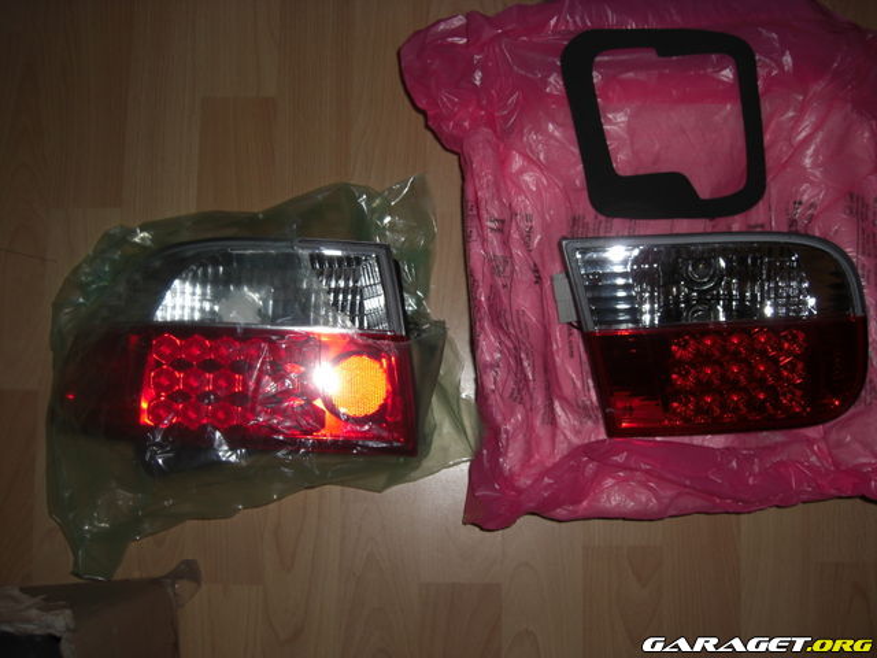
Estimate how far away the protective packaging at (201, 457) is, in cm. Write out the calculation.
Edge pixels: (47, 446), (459, 359)
True size ≈ 33.0 cm
Apparent size = √((459 − 47)² + (446 − 359)²) = 421 px
Focal length ≈ 960 px
Distance = focal length × true size / apparent size = 960 × 33.0 / 421 = 75.2 cm
